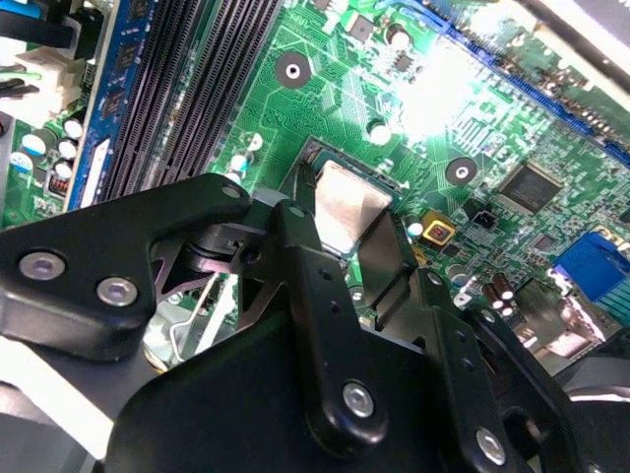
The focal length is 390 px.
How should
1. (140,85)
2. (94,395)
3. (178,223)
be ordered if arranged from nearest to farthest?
(94,395)
(178,223)
(140,85)

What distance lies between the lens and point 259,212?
116 millimetres

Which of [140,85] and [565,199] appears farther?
[565,199]

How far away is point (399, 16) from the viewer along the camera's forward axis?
0.407 ft

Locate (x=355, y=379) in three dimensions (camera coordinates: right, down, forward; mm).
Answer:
(7, 25, 67)

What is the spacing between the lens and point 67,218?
0.239 ft

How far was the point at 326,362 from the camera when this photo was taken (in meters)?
0.067

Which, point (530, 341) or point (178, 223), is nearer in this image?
point (178, 223)

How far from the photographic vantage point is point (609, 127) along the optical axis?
97 mm

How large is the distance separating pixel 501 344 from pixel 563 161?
0.083 meters

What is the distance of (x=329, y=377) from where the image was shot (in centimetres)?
6.5

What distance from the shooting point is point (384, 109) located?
14.1cm

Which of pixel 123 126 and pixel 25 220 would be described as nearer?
pixel 123 126

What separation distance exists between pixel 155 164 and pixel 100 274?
3.63 inches

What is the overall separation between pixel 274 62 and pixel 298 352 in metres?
0.100

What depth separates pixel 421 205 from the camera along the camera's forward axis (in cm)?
16.3

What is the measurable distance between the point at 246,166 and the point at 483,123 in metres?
0.090

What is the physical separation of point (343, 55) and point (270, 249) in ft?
0.237

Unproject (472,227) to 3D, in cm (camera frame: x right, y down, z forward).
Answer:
(6.9, -0.3, 16.9)

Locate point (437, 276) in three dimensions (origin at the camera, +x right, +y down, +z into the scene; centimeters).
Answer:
(4.0, 1.4, 12.6)

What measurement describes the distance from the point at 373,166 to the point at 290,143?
3.3cm

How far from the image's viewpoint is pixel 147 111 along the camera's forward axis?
5.33 inches

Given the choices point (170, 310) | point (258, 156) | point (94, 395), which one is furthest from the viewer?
point (170, 310)
